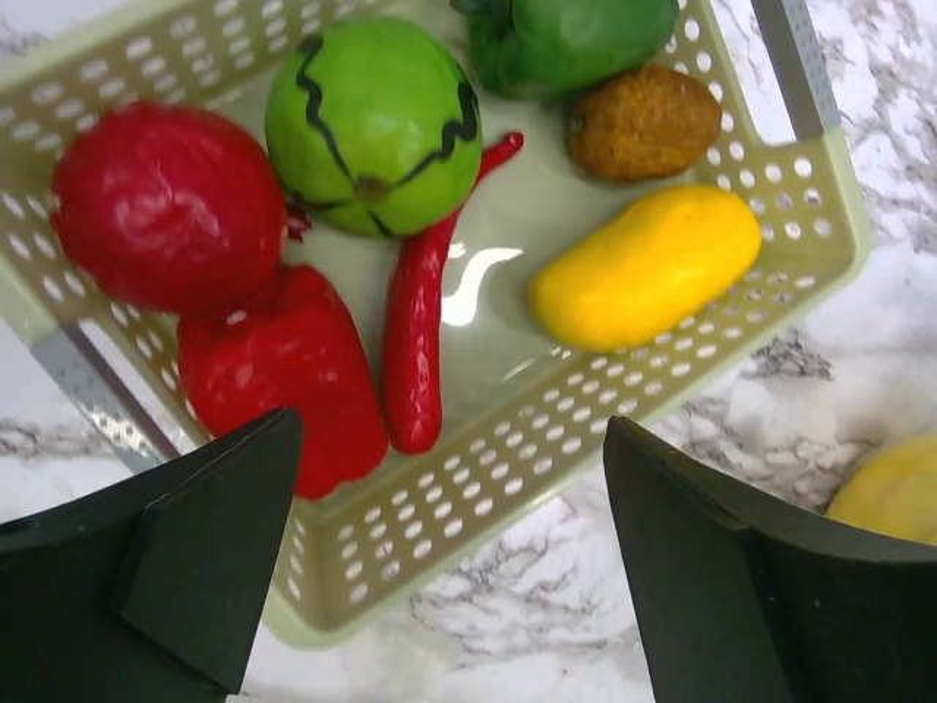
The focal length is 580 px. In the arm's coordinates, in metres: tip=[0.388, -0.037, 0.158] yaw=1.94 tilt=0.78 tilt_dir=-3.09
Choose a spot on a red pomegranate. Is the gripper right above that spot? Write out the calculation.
Red pomegranate: at (167, 208)
Spot straight below the gripper: (383, 365)
Gap right in the image: about -0.074 m
Gap up in the image: about 0.061 m
Image right, in the arm's axes = (cos(yaw), sin(yaw)) = (cos(1.94), sin(1.94)) = (-0.361, 0.933)
Image up, in the arm's axes = (-sin(yaw), cos(yaw)) = (-0.933, -0.361)
Move = gap right * image right + gap up * image up = -0.074 * (-0.361, 0.933) + 0.061 * (-0.933, -0.361) = (-0.030, -0.091) m
New position = tip + move = (0.388, -0.037) + (-0.030, -0.091) = (0.358, -0.128) m
Distance to move = sqrt((-0.030)^2 + (-0.091)^2) = 0.096 m
Lined up (within 0.02 m)? 0.096 >= 0.02, so no
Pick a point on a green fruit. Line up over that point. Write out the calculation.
Green fruit: at (372, 125)
Spot straight below the gripper: (383, 365)
Gap right in the image: about -0.010 m
Gap up in the image: about 0.088 m
Image right, in the arm's axes = (cos(yaw), sin(yaw)) = (cos(1.94), sin(1.94)) = (-0.361, 0.933)
Image up, in the arm's axes = (-sin(yaw), cos(yaw)) = (-0.933, -0.361)
Move = gap right * image right + gap up * image up = -0.010 * (-0.361, 0.933) + 0.088 * (-0.933, -0.361) = (-0.078, -0.041) m
New position = tip + move = (0.388, -0.037) + (-0.078, -0.041) = (0.310, -0.078) m
Distance to move = sqrt((-0.078)^2 + (-0.041)^2) = 0.088 m
Lined up to begin with (within 0.02 m)? 0.088 >= 0.02, so no
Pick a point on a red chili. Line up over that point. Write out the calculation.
Red chili: at (415, 296)
Spot straight below the gripper: (383, 365)
Gap right in the image: about 0.014 m
Gap up in the image: about 0.030 m
Image right, in the arm's axes = (cos(yaw), sin(yaw)) = (cos(1.94), sin(1.94)) = (-0.361, 0.933)
Image up, in the arm's axes = (-sin(yaw), cos(yaw)) = (-0.933, -0.361)
Move = gap right * image right + gap up * image up = 0.014 * (-0.361, 0.933) + 0.030 * (-0.933, -0.361) = (-0.033, 0.002) m
New position = tip + move = (0.388, -0.037) + (-0.033, 0.002) = (0.355, -0.035) m
Distance to move = sqrt((-0.033)^2 + 0.002^2) = 0.033 m
Lined up to begin with (within 0.02 m)? 0.033 >= 0.02, so no
